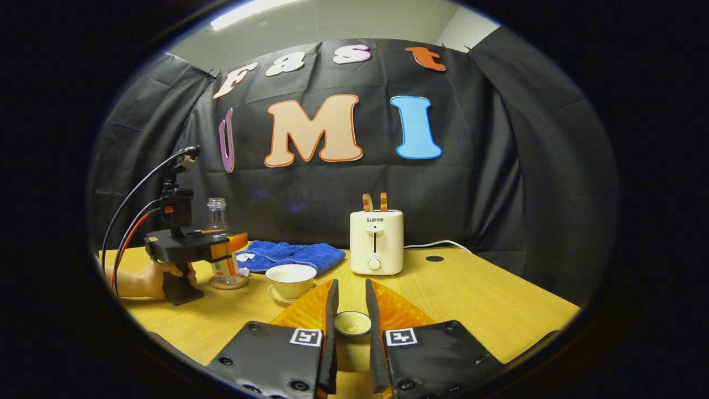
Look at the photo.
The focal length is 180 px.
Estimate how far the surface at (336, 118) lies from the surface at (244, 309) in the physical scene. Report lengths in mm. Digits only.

695

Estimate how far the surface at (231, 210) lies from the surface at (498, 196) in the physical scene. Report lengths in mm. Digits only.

1142

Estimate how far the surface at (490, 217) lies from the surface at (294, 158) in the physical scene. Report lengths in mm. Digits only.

785

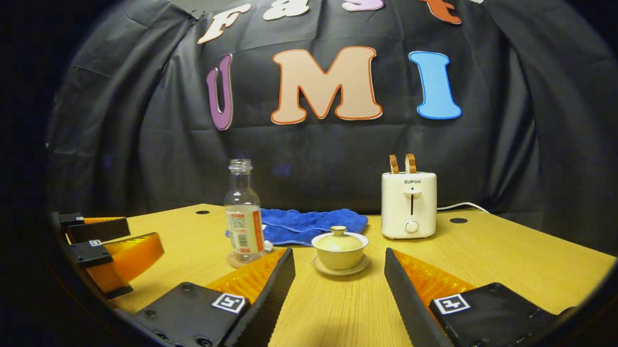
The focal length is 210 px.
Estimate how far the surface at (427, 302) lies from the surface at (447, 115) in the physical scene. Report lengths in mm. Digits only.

672

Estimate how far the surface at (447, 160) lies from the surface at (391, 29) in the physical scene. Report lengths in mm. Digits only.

621

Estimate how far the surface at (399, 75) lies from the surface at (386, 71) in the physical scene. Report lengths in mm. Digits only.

49

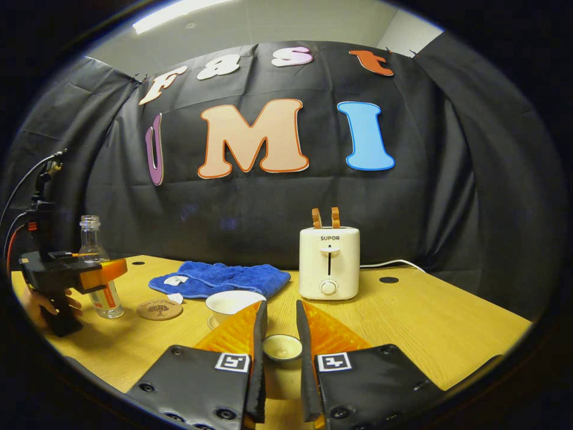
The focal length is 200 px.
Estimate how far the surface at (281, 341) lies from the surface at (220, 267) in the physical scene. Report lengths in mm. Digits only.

492

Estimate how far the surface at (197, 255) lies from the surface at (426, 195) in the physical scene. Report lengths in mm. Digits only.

877

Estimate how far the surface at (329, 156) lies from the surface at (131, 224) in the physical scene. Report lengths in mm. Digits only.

939

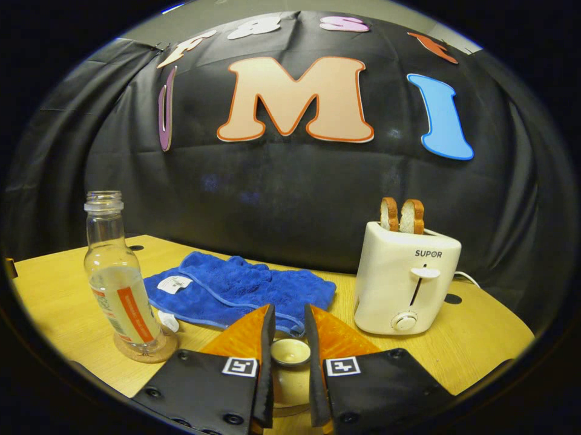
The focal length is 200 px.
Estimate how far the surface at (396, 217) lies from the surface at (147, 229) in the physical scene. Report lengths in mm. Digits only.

806

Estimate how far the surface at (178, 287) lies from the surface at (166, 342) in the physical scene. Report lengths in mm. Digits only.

161

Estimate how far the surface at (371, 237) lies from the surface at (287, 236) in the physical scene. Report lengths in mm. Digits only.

249

